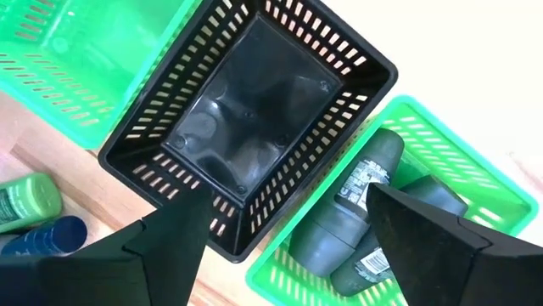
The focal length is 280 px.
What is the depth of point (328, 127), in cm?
18.6
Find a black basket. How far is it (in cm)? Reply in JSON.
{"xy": [266, 86], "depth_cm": 20.9}
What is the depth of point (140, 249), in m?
0.060
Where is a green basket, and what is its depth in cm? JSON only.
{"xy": [438, 155], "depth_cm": 19.0}
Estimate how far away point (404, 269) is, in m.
0.084
